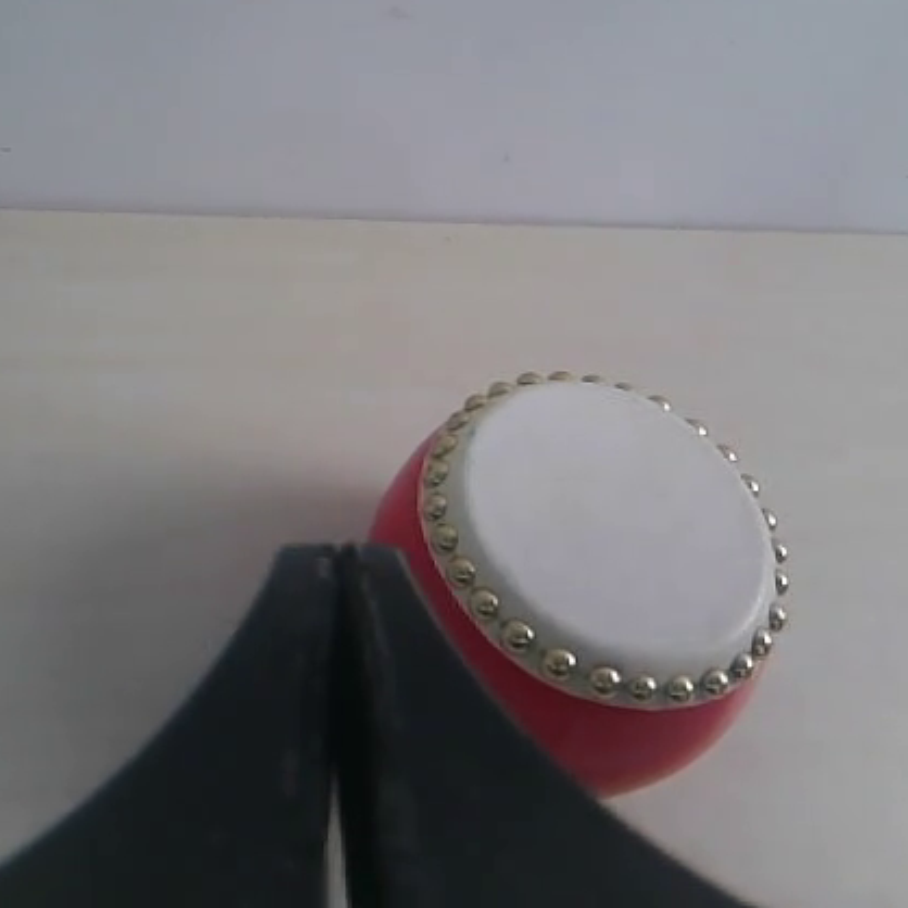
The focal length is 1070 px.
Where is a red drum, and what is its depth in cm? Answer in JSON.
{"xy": [594, 550], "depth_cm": 34.0}
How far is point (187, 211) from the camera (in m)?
0.572
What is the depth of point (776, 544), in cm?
36.2
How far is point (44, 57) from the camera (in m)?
0.486
